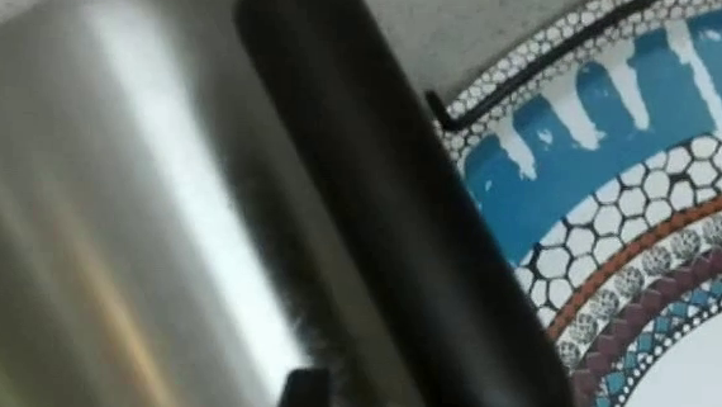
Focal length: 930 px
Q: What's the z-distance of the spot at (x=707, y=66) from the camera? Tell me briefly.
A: Approximately 31.8 centimetres.
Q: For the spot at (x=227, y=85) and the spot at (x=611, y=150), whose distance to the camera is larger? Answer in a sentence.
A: That's the spot at (x=611, y=150).
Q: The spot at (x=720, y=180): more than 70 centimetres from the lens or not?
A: nope
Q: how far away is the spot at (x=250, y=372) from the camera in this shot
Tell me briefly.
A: Maybe 20.2 centimetres.
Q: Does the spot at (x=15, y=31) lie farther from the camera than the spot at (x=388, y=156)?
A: yep
